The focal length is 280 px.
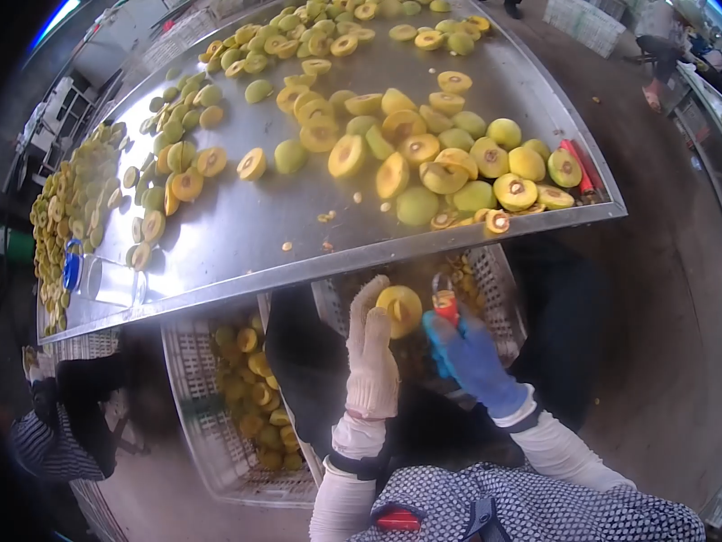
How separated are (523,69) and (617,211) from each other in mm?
384

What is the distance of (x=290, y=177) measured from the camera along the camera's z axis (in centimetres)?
44.5

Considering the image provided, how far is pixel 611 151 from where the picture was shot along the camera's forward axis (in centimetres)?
77.0

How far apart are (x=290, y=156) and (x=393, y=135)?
6.91 inches

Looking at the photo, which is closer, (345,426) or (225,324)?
(345,426)

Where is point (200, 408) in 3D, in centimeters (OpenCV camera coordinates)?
(-45.7, 36.9, 60.5)

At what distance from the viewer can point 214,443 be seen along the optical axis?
57.3cm

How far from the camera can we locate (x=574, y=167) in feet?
1.065

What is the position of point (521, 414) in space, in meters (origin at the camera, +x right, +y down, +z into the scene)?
(0.183, 0.170, 0.253)

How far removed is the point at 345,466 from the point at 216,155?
1.879 ft

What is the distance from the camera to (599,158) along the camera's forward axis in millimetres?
302

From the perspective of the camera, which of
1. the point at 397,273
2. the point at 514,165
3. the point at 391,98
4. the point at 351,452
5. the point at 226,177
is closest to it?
the point at 351,452

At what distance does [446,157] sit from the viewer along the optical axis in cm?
33.6

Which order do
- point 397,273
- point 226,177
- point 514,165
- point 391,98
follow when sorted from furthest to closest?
point 397,273 → point 226,177 → point 391,98 → point 514,165

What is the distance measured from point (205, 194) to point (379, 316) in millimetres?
444

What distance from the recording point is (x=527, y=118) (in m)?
0.419

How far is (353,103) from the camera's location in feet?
1.353

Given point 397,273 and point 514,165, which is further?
point 397,273

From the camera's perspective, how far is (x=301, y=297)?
1.631ft

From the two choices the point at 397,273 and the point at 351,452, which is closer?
the point at 351,452

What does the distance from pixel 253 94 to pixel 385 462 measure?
755 mm

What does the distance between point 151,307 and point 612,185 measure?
2.668 ft

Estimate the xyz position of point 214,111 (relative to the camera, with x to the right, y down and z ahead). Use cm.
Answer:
(-36.4, -38.0, 52.1)
